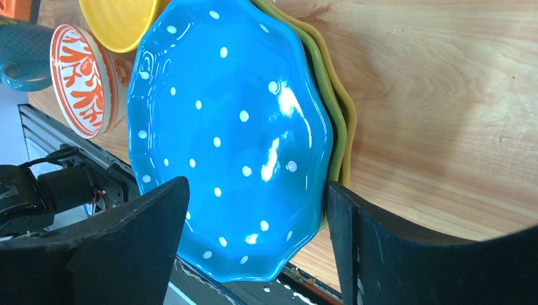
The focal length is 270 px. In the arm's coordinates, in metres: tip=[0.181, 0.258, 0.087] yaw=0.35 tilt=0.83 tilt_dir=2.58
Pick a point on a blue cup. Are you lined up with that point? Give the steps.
Blue cup: at (25, 36)
Spot straight below the gripper: (276, 173)
Gap right in the image ≈ -0.355 m
Gap up in the image ≈ 0.112 m
Image right, in the arm's axes = (cos(yaw), sin(yaw)) = (cos(0.35), sin(0.35)) = (0.939, 0.343)
Image up, in the arm's axes = (-sin(yaw), cos(yaw)) = (-0.343, 0.939)
Move = gap right * image right + gap up * image up = -0.355 * (0.939, 0.343) + 0.112 * (-0.343, 0.939) = (-0.372, -0.017) m
New position = tip + move = (0.181, 0.258) + (-0.372, -0.017) = (-0.191, 0.241) m
Length of the move = sqrt((-0.372)^2 + (-0.017)^2) = 0.372 m
Lined up (within 0.02 m)? 0.372 >= 0.02, so no
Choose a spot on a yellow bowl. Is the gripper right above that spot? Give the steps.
Yellow bowl: at (120, 19)
Spot straight below the gripper: (276, 173)
Gap right in the image ≈ -0.180 m
Gap up in the image ≈ 0.113 m
Image right, in the arm's axes = (cos(yaw), sin(yaw)) = (cos(0.35), sin(0.35)) = (0.939, 0.343)
Image up, in the arm's axes = (-sin(yaw), cos(yaw)) = (-0.343, 0.939)
Move = gap right * image right + gap up * image up = -0.180 * (0.939, 0.343) + 0.113 * (-0.343, 0.939) = (-0.208, 0.044) m
New position = tip + move = (0.181, 0.258) + (-0.208, 0.044) = (-0.027, 0.302) m
Length of the move = sqrt((-0.208)^2 + 0.044^2) = 0.213 m
Lined up (within 0.02 m)? 0.213 >= 0.02, so no
